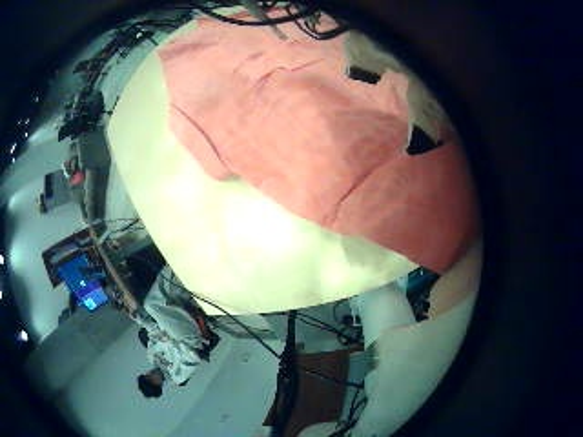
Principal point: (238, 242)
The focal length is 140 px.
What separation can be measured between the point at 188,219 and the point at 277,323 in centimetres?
52.9

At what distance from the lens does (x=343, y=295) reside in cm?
17.8

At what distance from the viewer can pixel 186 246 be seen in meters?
0.285

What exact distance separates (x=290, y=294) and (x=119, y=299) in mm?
1858

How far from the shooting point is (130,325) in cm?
153.2

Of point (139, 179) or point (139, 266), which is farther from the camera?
point (139, 266)

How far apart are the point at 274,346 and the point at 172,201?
1733mm

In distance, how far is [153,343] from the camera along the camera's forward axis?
999 mm

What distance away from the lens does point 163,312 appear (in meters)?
0.839

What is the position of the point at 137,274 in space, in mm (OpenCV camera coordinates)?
(-1505, 476, 1719)

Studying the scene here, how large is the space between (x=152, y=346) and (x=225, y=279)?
1423mm

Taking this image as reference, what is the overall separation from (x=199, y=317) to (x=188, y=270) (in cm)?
104.2

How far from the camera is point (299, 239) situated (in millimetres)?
176

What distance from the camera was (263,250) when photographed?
8.21 inches

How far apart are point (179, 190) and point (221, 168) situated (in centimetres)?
11.4

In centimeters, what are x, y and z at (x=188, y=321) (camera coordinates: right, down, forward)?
(-40.1, 63.9, 96.6)

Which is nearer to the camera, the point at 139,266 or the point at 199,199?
the point at 199,199

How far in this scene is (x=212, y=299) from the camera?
0.333m

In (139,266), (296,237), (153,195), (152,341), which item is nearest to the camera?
(296,237)

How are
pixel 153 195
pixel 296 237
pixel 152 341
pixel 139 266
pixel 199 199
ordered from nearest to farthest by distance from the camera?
1. pixel 296 237
2. pixel 199 199
3. pixel 153 195
4. pixel 152 341
5. pixel 139 266

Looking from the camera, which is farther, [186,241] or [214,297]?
[214,297]

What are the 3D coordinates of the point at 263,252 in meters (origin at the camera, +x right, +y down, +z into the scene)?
(0.039, 0.016, 0.210)

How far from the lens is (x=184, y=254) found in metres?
0.301
